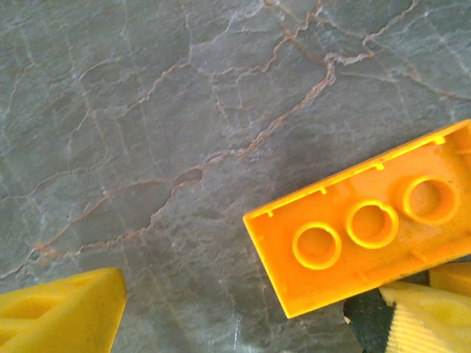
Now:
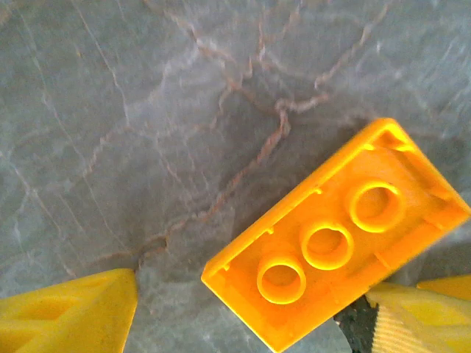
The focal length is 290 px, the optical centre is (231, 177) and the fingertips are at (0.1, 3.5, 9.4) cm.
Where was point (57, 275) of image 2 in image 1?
[93, 195]
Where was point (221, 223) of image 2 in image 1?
[257, 162]
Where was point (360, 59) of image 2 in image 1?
[408, 23]
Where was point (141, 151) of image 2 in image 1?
[196, 86]
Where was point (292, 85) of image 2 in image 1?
[342, 41]
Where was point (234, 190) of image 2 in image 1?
[274, 131]
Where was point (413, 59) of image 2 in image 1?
[459, 28]
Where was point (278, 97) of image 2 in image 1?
[328, 50]
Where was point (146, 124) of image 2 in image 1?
[206, 63]
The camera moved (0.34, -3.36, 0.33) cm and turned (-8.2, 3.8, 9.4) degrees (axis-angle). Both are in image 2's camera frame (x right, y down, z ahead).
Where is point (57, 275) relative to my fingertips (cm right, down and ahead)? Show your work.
Match in image 1: (93, 195)
Lens distortion: small
Without the rotation = (93, 195) rotated by (8.2, -3.8, -9.4) degrees = (71, 178)
Disparity in y = 178 - 275 = -97 px
Pixels from centre = 178 - 177 = 1 px
Depth = (focal length · move down - pixels from centre · move ahead) / disparity = (290 · (-3.36) - 1 · 0.33) / (-97) = (-974.4 - 0.33) / (-97) = -974.73 / (-97) = 10.0 cm
Right of the camera = (x - centre x) · depth / focal length = (57 - 231) · 10.0 / 290 = -6.0 cm
Down from the camera = (y - centre y) · depth / focal length = (275 - 177) · 10.0 / 290 = 3.4 cm
Offset = (right, down, depth) - fingertips = (-6.0, 3.4, 10.0) - (0.1, 3.5, 9.4) = (-6.1, -0.1, 0.6) cm
Is that point where the fingertips would close? no
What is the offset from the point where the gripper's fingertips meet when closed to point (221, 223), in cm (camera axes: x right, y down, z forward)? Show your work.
Match in image 1: (257, 162)
Lens distortion: small
Without the rotation = (257, 162) rotated by (8.2, -3.8, -9.4) degrees = (232, 118)
Disparity in y = 118 - 223 = -105 px
Pixels from centre = 118 - 177 = -59 px
Depth = (focal length · move down - pixels from centre · move ahead) / disparity = (290 · (-3.36) - (-59) · 0.33) / (-105) = (-974.4 - (-19.47)) / (-105) = -954.93 / (-105) = 9.1 cm
Right of the camera = (x - centre x) · depth / focal length = (221 - 231) · 9.1 / 290 = -0.3 cm
Down from the camera = (y - centre y) · depth / focal length = (223 - 177) · 9.1 / 290 = 1.4 cm
Offset = (right, down, depth) - fingertips = (-0.3, 1.4, 9.1) - (0.1, 3.5, 9.4) = (-0.4, -2.1, -0.3) cm
Is that point where the fingertips would close? no
